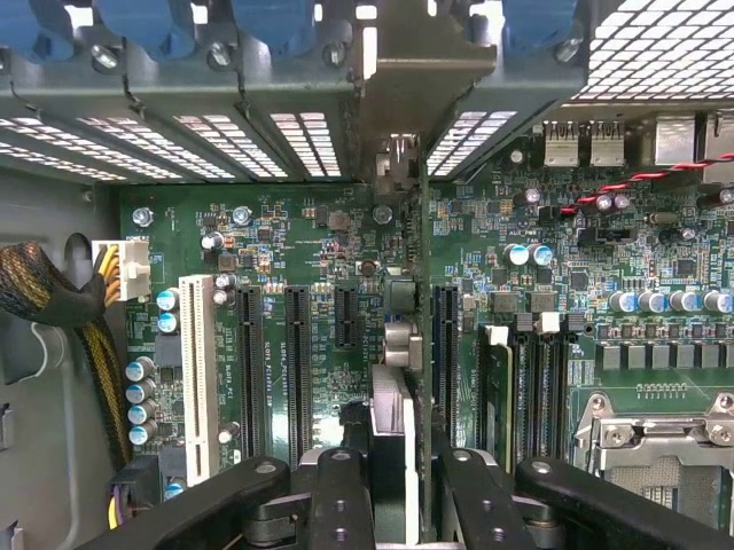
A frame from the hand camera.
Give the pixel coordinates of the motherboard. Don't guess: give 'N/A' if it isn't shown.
[344, 287]
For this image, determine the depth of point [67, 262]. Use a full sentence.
The z-distance from the camera to point [67, 262] is 17cm.
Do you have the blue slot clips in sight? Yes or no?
yes
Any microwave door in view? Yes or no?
no
